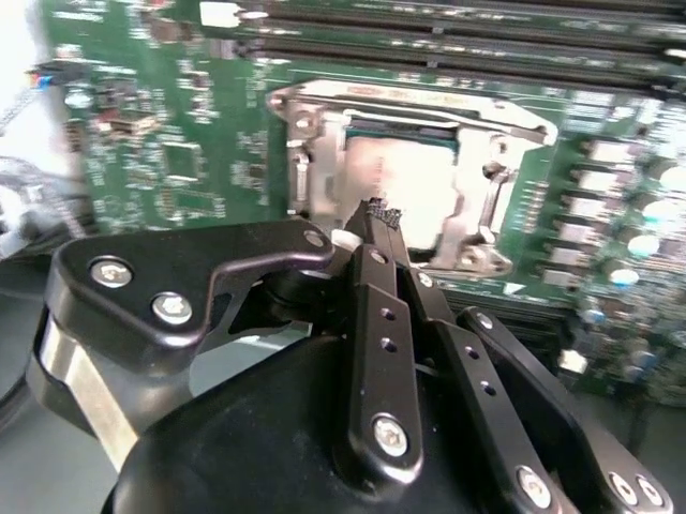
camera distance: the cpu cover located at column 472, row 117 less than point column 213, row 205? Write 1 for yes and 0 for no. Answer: 1
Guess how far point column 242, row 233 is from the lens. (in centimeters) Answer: 10.0 centimeters, roughly.
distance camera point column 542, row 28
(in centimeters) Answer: Point column 542, row 28 sits about 12.8 centimeters away.
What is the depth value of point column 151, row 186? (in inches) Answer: Point column 151, row 186 sits about 7.5 inches away.
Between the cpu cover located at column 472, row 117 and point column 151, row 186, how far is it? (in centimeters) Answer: About 14.0 centimeters, straight-line.
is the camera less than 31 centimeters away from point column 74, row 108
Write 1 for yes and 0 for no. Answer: 1
